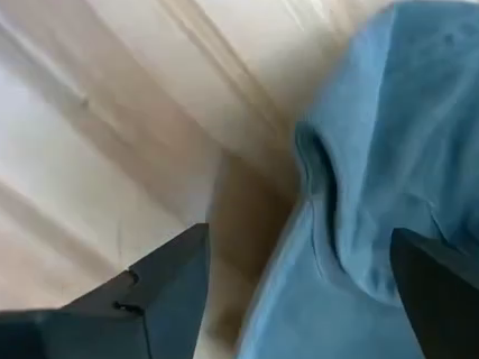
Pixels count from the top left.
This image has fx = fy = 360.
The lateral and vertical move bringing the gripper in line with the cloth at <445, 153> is 76 mm right and 5 mm up.
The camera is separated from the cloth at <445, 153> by 189 mm.
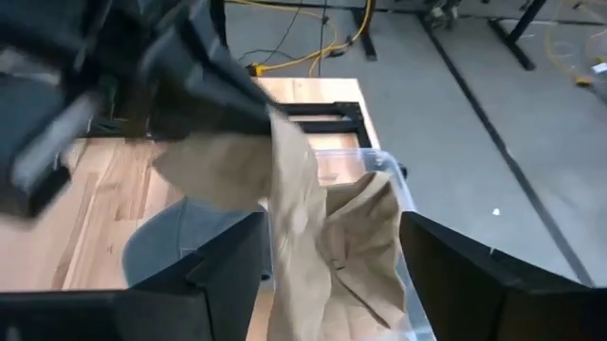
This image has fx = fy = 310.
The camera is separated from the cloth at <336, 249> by 469 mm.
